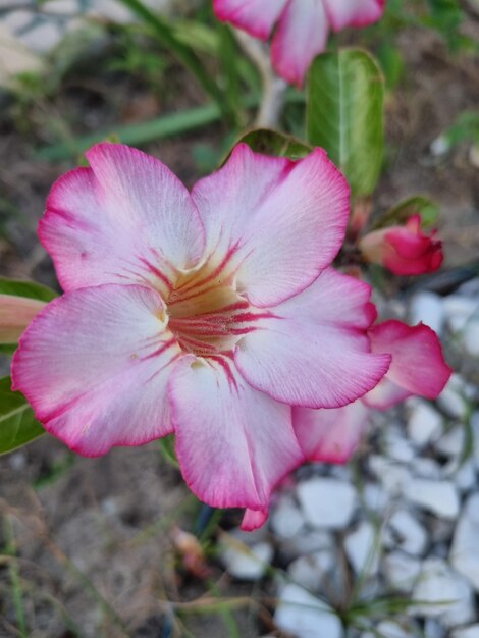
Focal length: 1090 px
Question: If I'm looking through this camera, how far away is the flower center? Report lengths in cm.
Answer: Roughly 21.9 centimeters from the viewpoint.

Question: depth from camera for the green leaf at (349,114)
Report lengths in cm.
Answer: It's about 24.9 centimeters away.

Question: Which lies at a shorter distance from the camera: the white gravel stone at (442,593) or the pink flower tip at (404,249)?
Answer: That would be the pink flower tip.

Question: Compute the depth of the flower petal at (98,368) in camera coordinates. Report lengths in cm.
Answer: Roughly 19.0 centimeters.

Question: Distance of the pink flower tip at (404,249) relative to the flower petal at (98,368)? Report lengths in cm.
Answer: Best guess: 6.8 centimeters.

